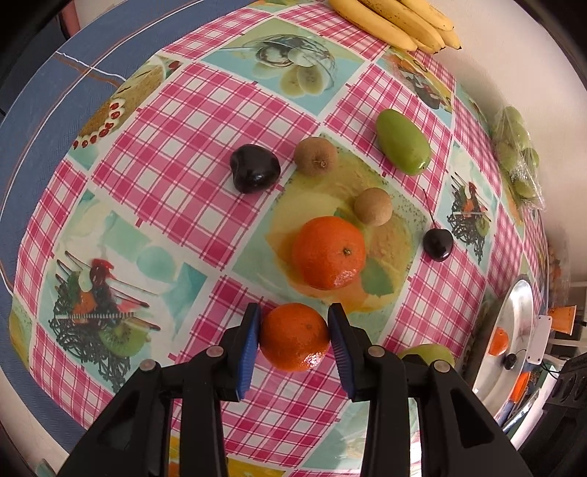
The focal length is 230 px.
- Checking: how far is the spot at pixel (x=319, y=270) from my camera right now, in millimeters?
- Roughly 111 mm.
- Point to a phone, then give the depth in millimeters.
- There isn't a phone in this view.
- which is nearer, the spot at pixel (x=421, y=78) or the mandarin at (x=294, y=337)
- The mandarin at (x=294, y=337).
